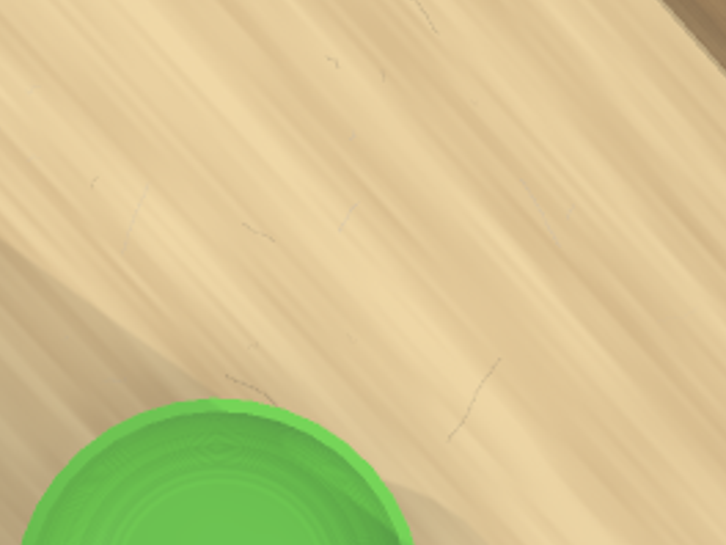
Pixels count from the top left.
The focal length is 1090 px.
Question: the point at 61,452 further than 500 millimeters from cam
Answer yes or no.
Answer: no

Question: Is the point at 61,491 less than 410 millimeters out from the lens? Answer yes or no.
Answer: yes

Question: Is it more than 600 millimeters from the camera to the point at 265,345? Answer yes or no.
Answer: no

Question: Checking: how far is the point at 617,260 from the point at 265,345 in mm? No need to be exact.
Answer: 88 millimeters

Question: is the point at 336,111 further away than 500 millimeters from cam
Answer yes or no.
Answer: no

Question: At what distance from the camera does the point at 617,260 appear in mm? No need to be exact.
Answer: 272 millimeters

